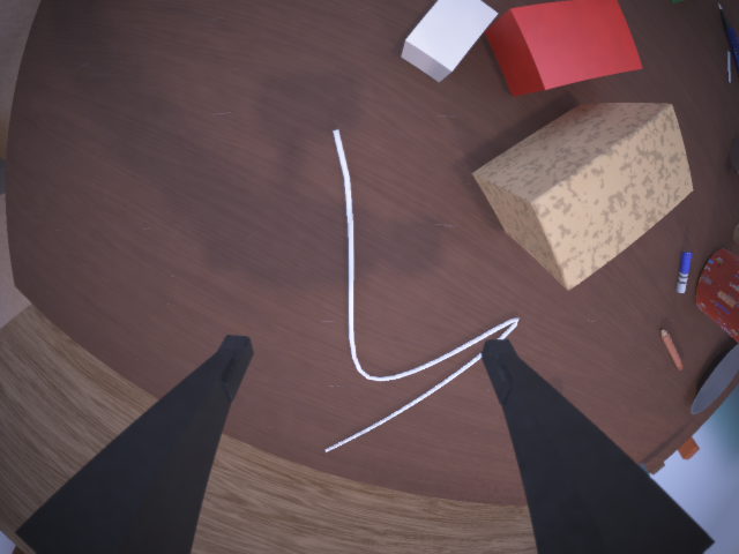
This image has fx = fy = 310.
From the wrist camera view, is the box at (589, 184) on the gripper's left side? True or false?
False.
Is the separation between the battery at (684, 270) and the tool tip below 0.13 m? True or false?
False.
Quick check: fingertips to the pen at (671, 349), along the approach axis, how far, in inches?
Approx. 3.2 in.
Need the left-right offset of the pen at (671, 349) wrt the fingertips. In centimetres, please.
Right by 34.0 cm.
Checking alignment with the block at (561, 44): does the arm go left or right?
Right.
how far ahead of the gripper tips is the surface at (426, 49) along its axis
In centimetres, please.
Approx. 6.7 cm.
